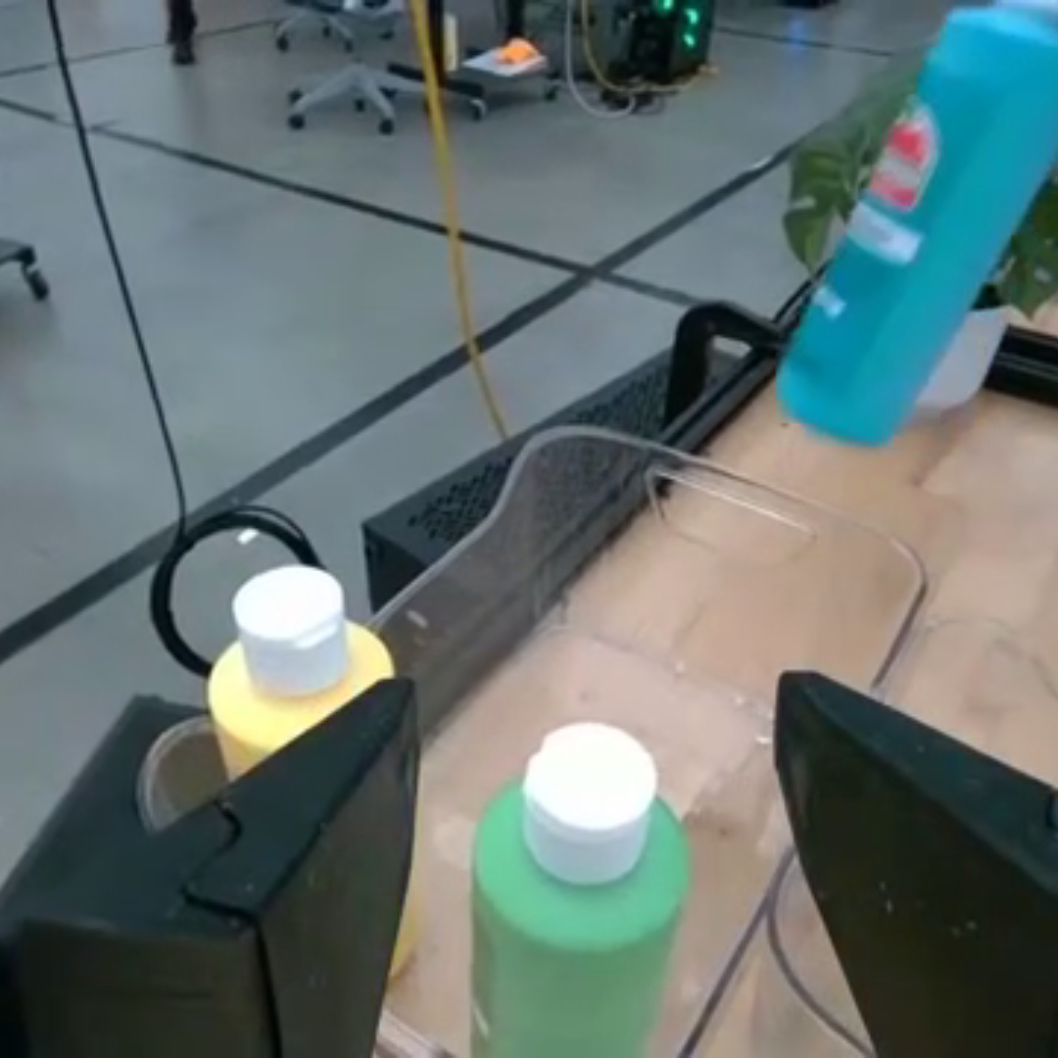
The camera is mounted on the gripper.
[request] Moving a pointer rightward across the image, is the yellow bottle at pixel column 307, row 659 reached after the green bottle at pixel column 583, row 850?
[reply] No.
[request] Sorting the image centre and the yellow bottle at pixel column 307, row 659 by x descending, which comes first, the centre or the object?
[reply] The centre.
